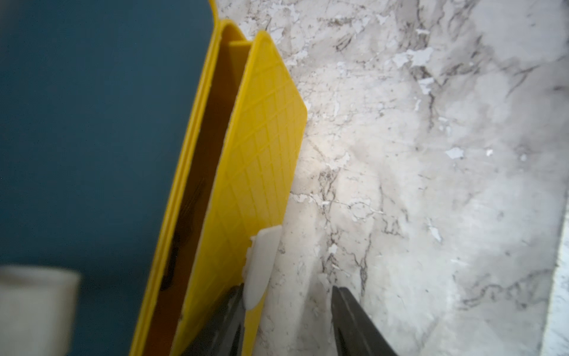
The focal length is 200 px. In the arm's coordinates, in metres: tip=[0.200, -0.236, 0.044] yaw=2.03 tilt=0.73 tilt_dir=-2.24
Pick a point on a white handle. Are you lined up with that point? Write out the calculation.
White handle: at (261, 268)
Going straight down, the gripper lands at: (307, 275)
Gap right in the image ≈ -0.016 m
Gap up in the image ≈ 0.009 m
Image right, in the arm's axes = (cos(yaw), sin(yaw)) = (cos(2.03), sin(2.03)) = (-0.443, 0.896)
Image up, in the arm's axes = (-sin(yaw), cos(yaw)) = (-0.896, -0.443)
Move = gap right × image right + gap up × image up = -0.016 × (-0.443, 0.896) + 0.009 × (-0.896, -0.443) = (-0.001, -0.018) m
Goal = tip + move = (0.200, -0.236) + (-0.001, -0.018) = (0.199, -0.254) m
Length of the move = √((-0.001)² + (-0.018)²) = 0.018 m
Lined up (within 0.02 m)? 0.018 < 0.02, so yes
